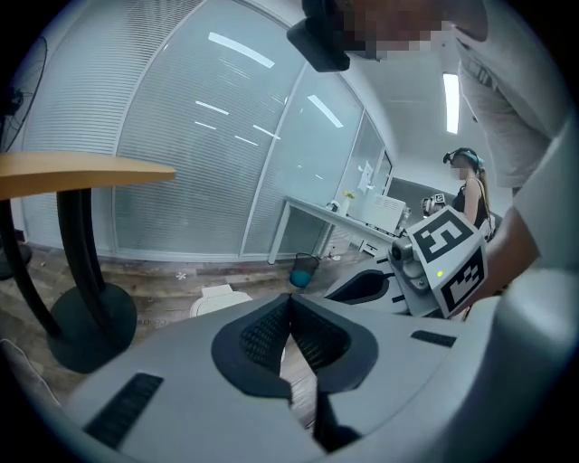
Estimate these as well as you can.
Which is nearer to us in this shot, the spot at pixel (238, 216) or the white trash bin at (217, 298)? The white trash bin at (217, 298)
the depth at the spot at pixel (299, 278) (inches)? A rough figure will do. 48 in
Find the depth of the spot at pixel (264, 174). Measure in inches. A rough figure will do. 43 in
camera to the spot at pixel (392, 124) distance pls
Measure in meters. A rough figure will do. 2.02 m
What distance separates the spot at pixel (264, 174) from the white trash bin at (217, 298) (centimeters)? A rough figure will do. 100 cm
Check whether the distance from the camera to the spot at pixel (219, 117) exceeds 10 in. Yes
